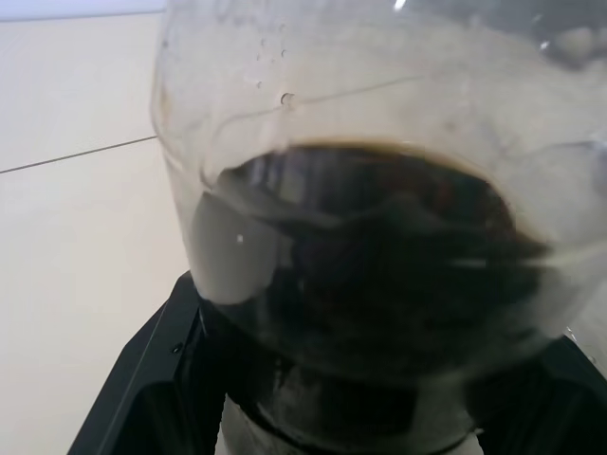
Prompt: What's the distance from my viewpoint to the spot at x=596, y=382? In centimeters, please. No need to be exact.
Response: Estimated at 6cm.

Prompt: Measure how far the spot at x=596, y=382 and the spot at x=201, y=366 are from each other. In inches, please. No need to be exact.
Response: It comes to 3in.

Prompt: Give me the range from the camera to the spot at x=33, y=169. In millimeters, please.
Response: It's roughly 197mm from the lens.

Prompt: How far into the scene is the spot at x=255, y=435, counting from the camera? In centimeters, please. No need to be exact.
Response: Roughly 7cm.

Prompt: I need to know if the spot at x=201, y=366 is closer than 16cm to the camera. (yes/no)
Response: yes

